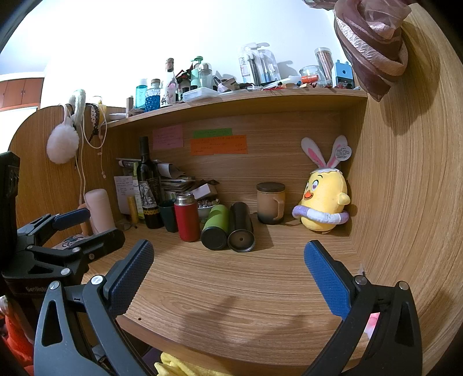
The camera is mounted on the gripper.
**If you traced a finger across the picture starting from its left side, would it hit the brown mug after the red insulated cup?**
yes

**A list of the two items meant to run from left to right was accidentally written right to left. Which item heads that mistaken list, the brown mug or the red insulated cup?**
the brown mug

